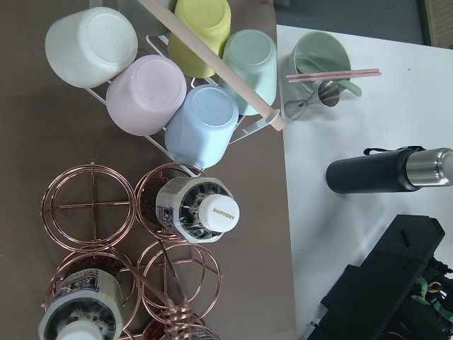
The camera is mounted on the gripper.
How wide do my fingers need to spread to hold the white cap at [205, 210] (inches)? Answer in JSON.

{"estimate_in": 1.3}

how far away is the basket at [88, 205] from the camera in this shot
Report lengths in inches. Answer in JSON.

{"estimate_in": 16.8}

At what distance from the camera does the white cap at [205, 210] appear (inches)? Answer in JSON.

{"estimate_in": 10.4}

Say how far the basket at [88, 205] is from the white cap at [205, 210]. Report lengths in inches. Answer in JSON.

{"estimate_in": 9.1}

